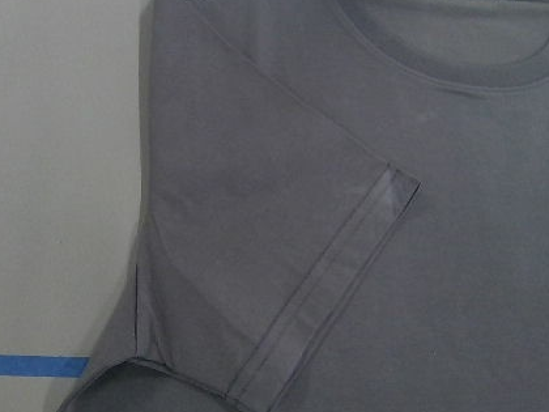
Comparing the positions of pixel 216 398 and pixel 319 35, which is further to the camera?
pixel 319 35

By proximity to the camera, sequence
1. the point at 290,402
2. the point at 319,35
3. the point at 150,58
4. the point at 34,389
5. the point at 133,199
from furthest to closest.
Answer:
the point at 319,35 → the point at 150,58 → the point at 133,199 → the point at 290,402 → the point at 34,389

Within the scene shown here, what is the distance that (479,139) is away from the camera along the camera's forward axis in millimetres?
404

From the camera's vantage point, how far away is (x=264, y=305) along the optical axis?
33.6 centimetres

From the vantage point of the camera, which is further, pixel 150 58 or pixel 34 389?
pixel 150 58

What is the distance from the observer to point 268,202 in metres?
0.361

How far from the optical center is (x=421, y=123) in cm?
40.0

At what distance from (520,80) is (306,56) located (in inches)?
5.85

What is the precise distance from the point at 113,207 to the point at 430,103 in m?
0.216

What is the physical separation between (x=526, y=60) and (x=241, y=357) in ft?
0.937

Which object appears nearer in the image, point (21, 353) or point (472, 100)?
point (21, 353)

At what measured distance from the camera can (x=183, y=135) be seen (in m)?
0.364

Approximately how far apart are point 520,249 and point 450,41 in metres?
0.150

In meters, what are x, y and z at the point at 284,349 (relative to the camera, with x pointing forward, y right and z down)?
(0.329, 0.005, 0.077)

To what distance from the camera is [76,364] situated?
1.010 ft

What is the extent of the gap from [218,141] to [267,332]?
0.117 m

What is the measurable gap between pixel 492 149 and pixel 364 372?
0.555 ft

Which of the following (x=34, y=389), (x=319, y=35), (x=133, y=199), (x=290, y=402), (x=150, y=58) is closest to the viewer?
(x=34, y=389)

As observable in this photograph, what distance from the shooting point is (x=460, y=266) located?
369 mm

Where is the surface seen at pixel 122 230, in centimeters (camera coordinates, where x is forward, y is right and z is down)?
(33.7, -8.6, 1.4)

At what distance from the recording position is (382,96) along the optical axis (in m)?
0.402

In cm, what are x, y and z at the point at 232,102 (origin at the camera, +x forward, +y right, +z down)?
(37.9, -2.7, -6.5)

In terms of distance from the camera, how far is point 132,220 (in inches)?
13.38
